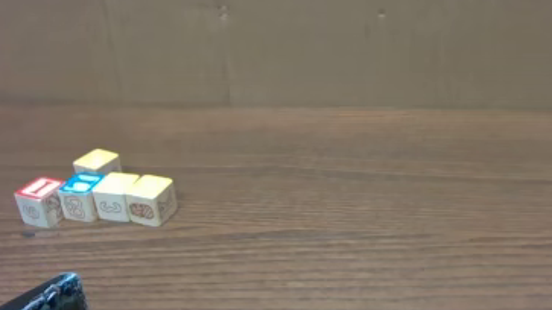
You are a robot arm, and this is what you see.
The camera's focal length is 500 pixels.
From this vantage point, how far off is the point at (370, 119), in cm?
I'd say 59.3 centimeters.
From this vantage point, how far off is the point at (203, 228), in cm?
I'd say 43.0 centimeters.
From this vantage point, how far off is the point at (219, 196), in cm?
I'd say 47.0 centimeters.
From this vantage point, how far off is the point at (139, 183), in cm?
I'd say 44.1 centimeters.
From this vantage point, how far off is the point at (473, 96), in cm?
I'd say 59.4 centimeters.
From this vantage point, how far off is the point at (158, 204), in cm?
I'd say 43.0 centimeters.
